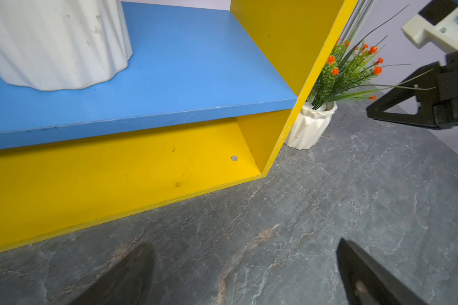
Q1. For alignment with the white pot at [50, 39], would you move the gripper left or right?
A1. Aligning the TCP with the white pot at [50, 39] requires a shift to the left.

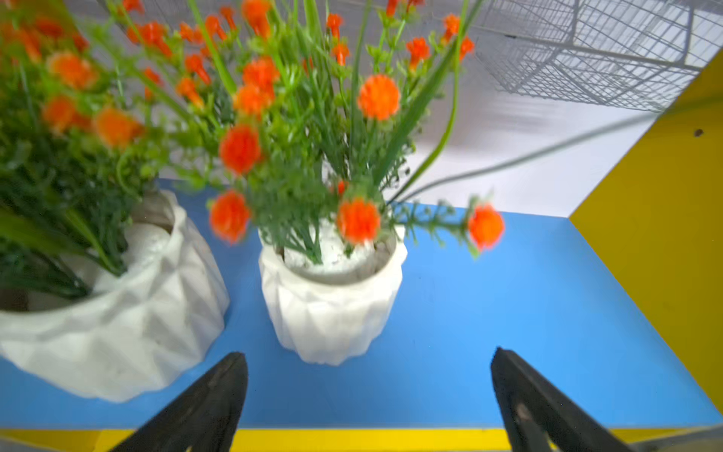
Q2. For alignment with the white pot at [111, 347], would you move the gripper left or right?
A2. Aligning the TCP with the white pot at [111, 347] requires a shift to the left.

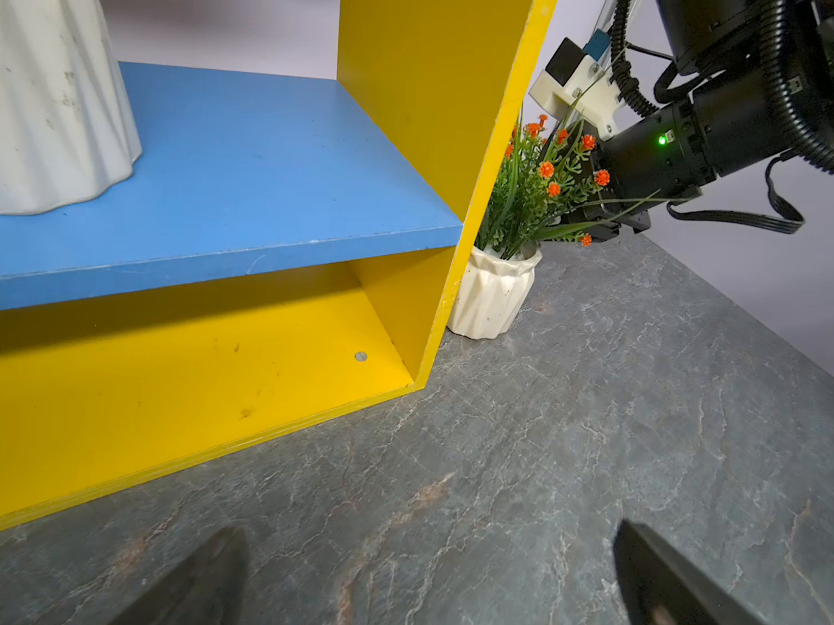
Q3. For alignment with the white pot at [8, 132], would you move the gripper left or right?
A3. Aligning the TCP with the white pot at [8, 132] requires a shift to the left.

